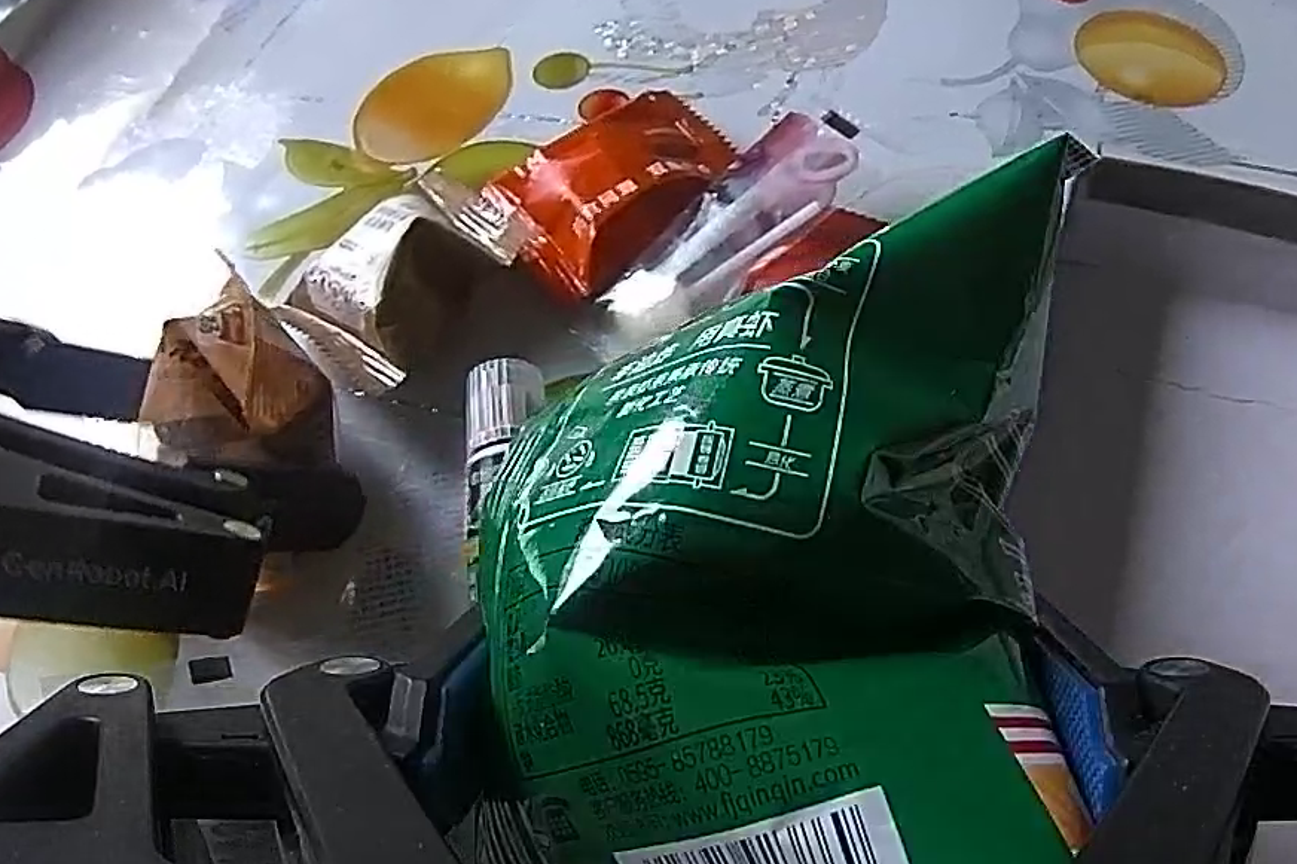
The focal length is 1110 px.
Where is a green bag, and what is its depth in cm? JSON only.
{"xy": [759, 607], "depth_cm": 10.2}
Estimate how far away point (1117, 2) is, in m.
0.381
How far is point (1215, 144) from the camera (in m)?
0.333
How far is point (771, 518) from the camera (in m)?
0.103
